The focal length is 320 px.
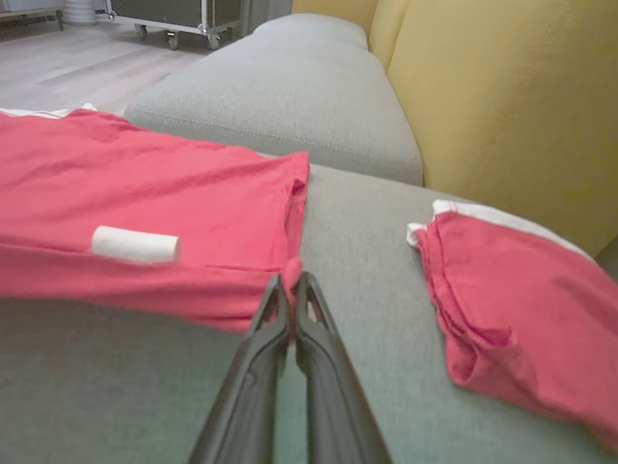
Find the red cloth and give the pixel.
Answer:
(292,267)

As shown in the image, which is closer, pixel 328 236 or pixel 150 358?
pixel 150 358

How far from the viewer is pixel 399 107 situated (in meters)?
0.758

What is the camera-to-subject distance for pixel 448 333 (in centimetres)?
19.6

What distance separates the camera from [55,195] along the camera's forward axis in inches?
8.46

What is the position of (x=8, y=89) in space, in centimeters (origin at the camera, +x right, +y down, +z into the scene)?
(-131.9, -62.9, 131.2)

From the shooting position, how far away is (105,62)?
5.933ft

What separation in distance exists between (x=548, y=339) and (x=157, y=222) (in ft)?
0.839

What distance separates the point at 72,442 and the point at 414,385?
0.167 meters

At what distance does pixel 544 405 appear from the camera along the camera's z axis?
6.45 inches

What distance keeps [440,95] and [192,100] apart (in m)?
0.460

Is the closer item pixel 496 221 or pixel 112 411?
pixel 112 411

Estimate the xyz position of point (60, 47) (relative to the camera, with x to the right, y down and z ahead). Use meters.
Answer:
(-1.565, -1.170, 1.941)

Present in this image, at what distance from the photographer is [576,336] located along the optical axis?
7.43 inches

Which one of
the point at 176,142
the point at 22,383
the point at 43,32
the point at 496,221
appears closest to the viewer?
the point at 22,383

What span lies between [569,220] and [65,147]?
0.660 m

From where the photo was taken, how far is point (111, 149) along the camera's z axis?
0.916 feet

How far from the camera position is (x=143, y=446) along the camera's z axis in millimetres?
123
